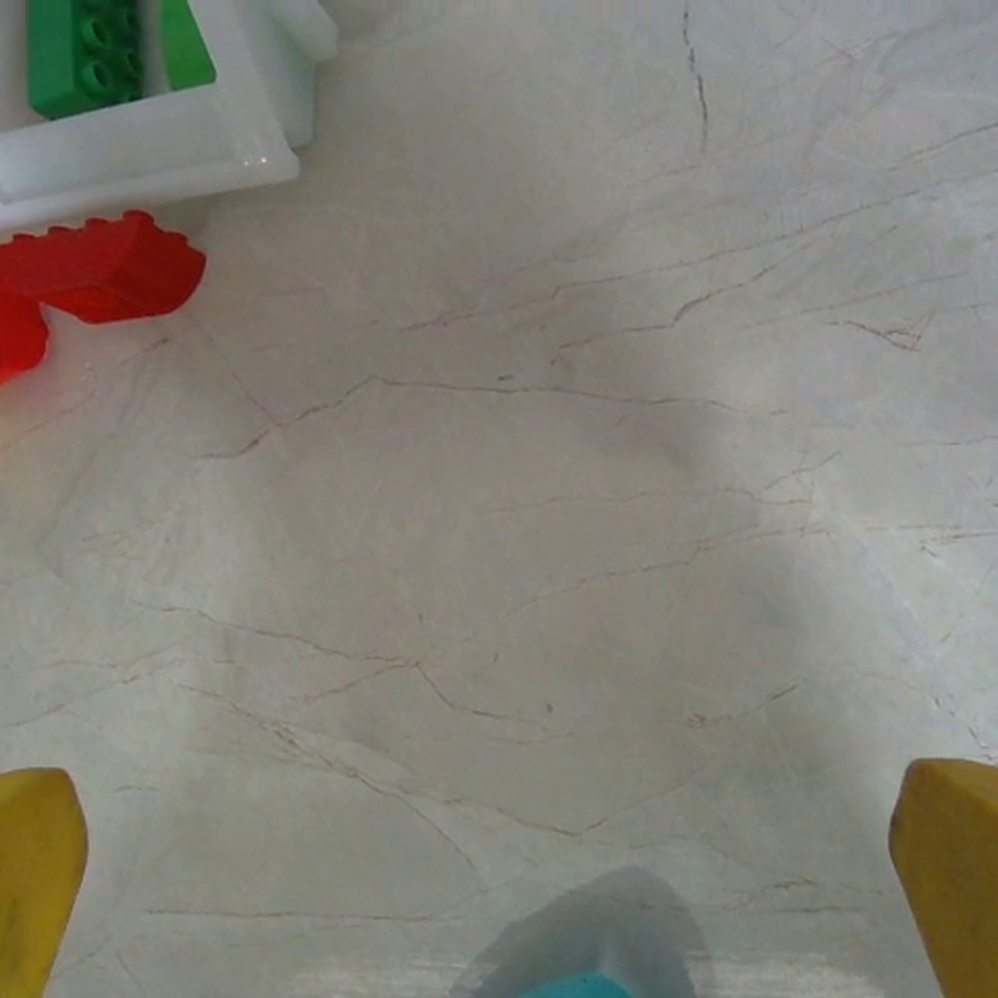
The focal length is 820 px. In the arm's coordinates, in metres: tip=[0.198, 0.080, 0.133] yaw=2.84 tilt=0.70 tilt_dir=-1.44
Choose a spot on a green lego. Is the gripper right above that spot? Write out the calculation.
Green lego: pixel (88, 67)
Where the gripper would land: (647, 712)
Error right in the picture ≈ -0.164 m
Error up in the picture ≈ 0.204 m
Picture right, in the arm's axes = (cos(yaw), sin(yaw)) = (cos(2.84), sin(2.84)) = (-0.955, 0.297)
Picture up, in the arm's axes = (-sin(yaw), cos(yaw)) = (-0.297, -0.955)
Move = error right * picture right + error up * picture up = -0.164 * (-0.955, 0.297) + 0.204 * (-0.297, -0.955) = (0.096, -0.244) m
Target = tip + move = (0.198, 0.080) + (0.096, -0.244) = (0.294, -0.164) m
Distance to move = sqrt(0.096^2 + (-0.244)^2) = 0.262 m
Lined up (within 0.02 m)? 0.262 >= 0.02, so no
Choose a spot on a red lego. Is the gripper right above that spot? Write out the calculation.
Red lego: pixel (104, 271)
Where the gripper would land: (647, 712)
Error right in the picture ≈ -0.154 m
Error up in the picture ≈ 0.132 m
Picture right, in the arm's axes = (cos(yaw), sin(yaw)) = (cos(2.84), sin(2.84)) = (-0.955, 0.297)
Picture up, in the arm's axes = (-sin(yaw), cos(yaw)) = (-0.297, -0.955)
Move = error right * picture right + error up * picture up = -0.154 * (-0.955, 0.297) + 0.132 * (-0.297, -0.955) = (0.108, -0.172) m
Target = tip + move = (0.198, 0.080) + (0.108, -0.172) = (0.306, -0.092) m
Distance to move = sqrt(0.108^2 + (-0.172)^2) = 0.203 m
Lined up (within 0.02 m)? 0.203 >= 0.02, so no
